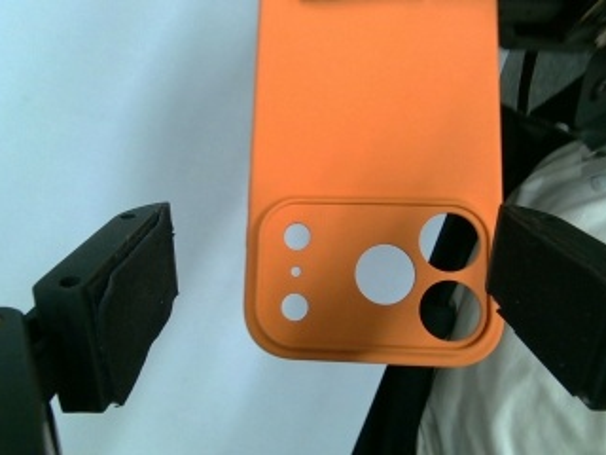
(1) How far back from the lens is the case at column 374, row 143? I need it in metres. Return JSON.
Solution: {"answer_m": 0.122}
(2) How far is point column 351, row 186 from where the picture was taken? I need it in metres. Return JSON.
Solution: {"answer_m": 0.121}
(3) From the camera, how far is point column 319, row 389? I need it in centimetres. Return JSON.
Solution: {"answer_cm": 26.0}
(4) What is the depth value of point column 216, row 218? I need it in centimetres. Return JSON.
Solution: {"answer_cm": 24.9}
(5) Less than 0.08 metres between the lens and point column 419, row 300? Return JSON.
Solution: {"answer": false}
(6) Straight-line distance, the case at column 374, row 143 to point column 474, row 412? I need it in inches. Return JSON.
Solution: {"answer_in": 9.6}
